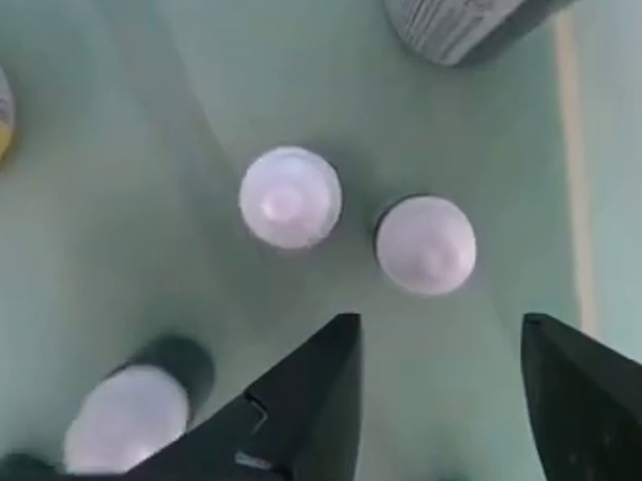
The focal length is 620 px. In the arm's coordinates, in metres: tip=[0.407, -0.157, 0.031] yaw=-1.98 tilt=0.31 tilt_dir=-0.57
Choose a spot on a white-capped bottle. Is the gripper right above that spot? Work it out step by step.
White-capped bottle: at (424, 244)
Where the gripper would land: (433, 314)
Offset right in the image ≈ -0.006 m
Offset up in the image ≈ 0.019 m
Image right, in the arm's axes = (cos(yaw), sin(yaw)) = (cos(-1.98), sin(-1.98)) = (-0.398, -0.917)
Image up, in the arm's axes = (-sin(yaw), cos(yaw)) = (0.917, -0.398)
Move = offset right × image right + offset up × image up = -0.006 × (-0.398, -0.917) + 0.019 × (0.917, -0.398) = (0.020, -0.002) m
New position = tip + move = (0.407, -0.157) + (0.020, -0.002) = (0.427, -0.159) m
Length of the move = √(0.020² + (-0.002)²) = 0.02010 m
Lined up (within 0.02 m)? 0.02010 ≥ 0.02, so no
